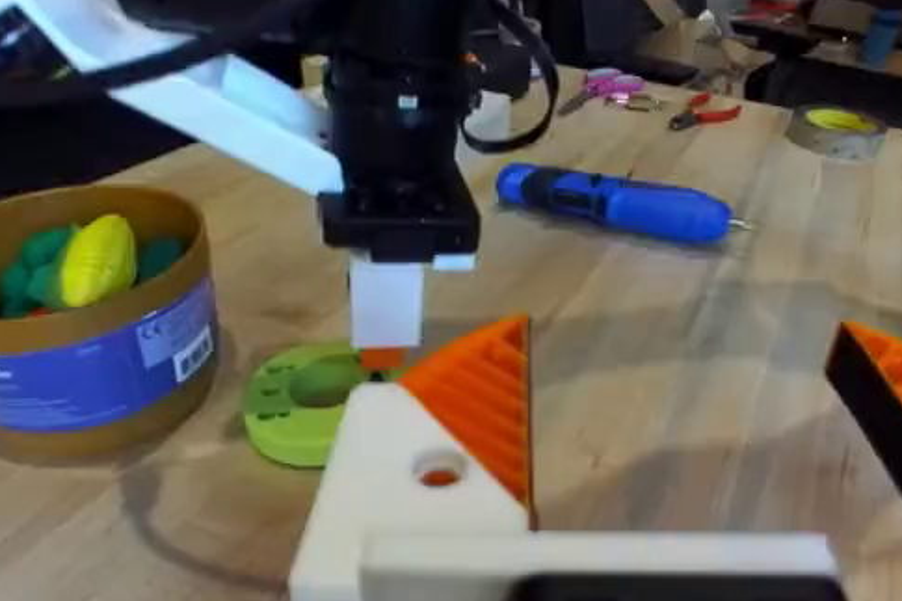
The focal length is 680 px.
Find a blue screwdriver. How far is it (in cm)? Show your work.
Position in the image: (612, 205)
Edge pixels: (497, 185), (730, 224)
Apparent span = sqrt((730 - 497)^2 + (224 - 185)^2) = 236 px
True span ≈ 20.4 cm
Depth = focal length * true span / apparent span = 680 * 20.4 / 236 = 58.8 cm
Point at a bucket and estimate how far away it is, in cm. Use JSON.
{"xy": [71, 352], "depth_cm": 30.8}
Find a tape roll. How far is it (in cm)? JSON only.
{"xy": [841, 131], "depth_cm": 76.4}
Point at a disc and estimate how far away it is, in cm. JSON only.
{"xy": [296, 406], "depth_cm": 36.7}
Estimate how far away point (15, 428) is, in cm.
33.0
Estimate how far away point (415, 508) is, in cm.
12.8
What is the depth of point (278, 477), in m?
0.352
